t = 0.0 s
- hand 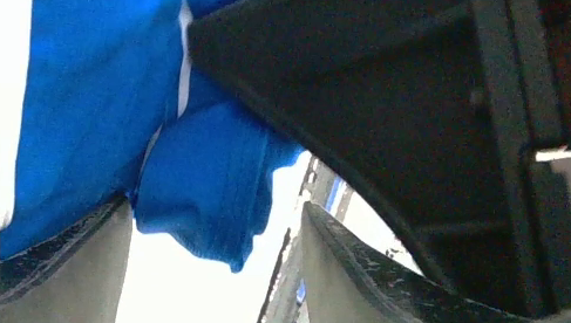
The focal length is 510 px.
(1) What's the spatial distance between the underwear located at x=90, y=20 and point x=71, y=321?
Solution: about 6.2 centimeters
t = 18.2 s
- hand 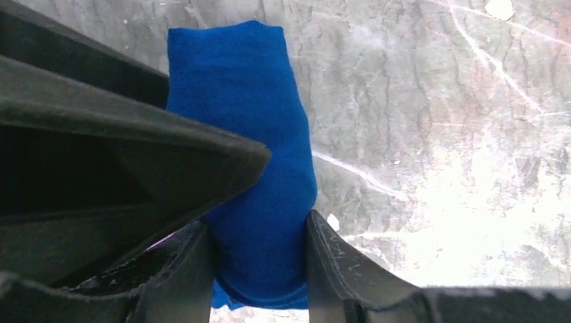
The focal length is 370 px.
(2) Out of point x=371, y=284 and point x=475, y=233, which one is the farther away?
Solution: point x=475, y=233
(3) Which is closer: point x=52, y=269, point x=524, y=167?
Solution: point x=52, y=269
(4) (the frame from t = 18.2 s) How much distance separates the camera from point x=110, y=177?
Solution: about 7.9 centimeters
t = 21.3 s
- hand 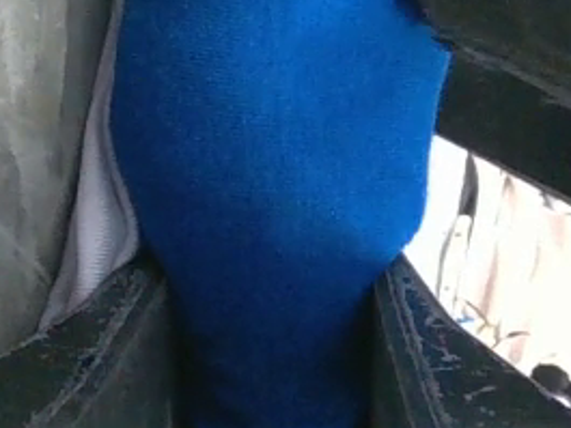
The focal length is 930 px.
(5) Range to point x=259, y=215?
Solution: about 11.9 centimeters
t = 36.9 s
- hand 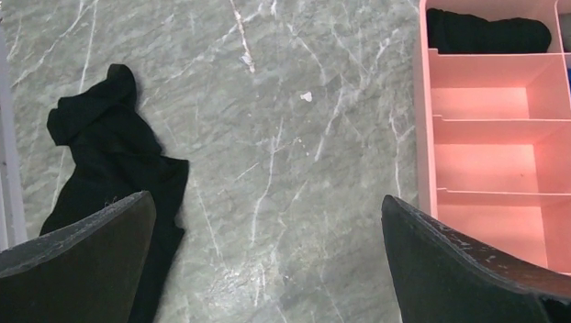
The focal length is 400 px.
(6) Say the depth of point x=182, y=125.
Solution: about 42.1 centimeters
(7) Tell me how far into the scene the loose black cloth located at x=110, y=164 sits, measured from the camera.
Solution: about 39.1 centimeters
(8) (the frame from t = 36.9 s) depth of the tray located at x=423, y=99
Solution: about 31.7 centimeters
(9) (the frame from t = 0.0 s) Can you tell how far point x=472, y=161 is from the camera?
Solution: about 10.3 centimeters
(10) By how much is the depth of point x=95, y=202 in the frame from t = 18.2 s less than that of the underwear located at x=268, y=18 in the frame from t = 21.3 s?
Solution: 3.6 centimeters
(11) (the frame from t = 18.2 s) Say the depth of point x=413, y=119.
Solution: about 15.0 centimeters
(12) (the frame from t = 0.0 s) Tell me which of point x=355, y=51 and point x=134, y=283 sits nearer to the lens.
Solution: point x=355, y=51
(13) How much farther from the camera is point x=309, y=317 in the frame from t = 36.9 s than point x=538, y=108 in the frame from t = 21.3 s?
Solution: 18.7 centimeters
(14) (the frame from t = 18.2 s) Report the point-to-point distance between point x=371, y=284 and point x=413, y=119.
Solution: about 9.4 centimeters
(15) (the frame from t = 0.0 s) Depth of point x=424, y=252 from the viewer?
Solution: about 10.5 centimeters
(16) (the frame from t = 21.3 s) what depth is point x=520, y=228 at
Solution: about 120.6 centimeters
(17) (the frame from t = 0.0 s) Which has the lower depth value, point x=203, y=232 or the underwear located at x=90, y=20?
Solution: the underwear located at x=90, y=20
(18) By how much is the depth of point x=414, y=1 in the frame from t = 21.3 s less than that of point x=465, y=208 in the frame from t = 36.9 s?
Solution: 24.6 centimeters
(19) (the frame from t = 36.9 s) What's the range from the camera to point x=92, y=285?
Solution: about 10.1 centimeters
